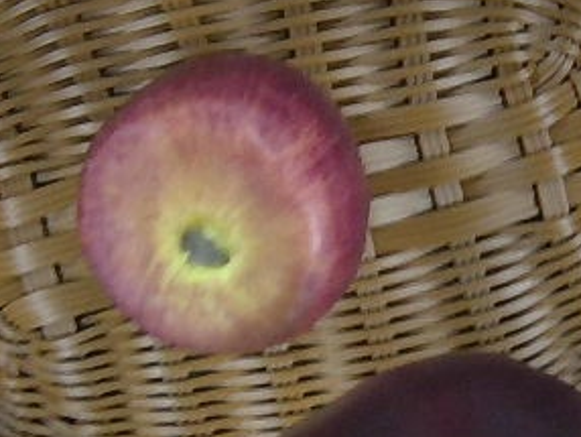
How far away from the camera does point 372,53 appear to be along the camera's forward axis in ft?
0.93

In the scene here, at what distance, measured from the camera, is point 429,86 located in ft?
0.93

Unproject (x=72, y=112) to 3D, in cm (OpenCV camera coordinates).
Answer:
(-6.4, -3.1, 29.1)

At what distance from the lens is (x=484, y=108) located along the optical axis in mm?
285

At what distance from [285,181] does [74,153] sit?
97 millimetres

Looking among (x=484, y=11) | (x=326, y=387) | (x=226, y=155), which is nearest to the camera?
(x=226, y=155)

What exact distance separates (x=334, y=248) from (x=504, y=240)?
3.39 inches

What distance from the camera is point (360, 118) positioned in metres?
0.29

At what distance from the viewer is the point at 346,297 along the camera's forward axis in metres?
0.30

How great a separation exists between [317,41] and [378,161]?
40 mm

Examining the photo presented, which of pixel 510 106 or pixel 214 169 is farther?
pixel 510 106

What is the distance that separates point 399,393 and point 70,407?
7.75 inches

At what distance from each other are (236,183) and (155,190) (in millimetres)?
19

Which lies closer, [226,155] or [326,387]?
[226,155]

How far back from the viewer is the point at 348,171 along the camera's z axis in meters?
0.23

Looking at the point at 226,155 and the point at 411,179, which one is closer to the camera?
the point at 226,155

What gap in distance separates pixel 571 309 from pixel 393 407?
181 mm

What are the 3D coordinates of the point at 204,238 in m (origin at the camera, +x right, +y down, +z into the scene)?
(-0.020, 0.005, 0.228)

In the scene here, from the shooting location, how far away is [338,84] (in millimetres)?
288

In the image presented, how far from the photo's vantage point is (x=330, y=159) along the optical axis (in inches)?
8.99

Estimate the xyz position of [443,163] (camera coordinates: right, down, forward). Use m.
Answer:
(0.047, -0.017, 0.288)

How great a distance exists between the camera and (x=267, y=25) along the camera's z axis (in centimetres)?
28.5

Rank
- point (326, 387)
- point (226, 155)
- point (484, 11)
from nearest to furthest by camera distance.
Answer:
point (226, 155) → point (484, 11) → point (326, 387)
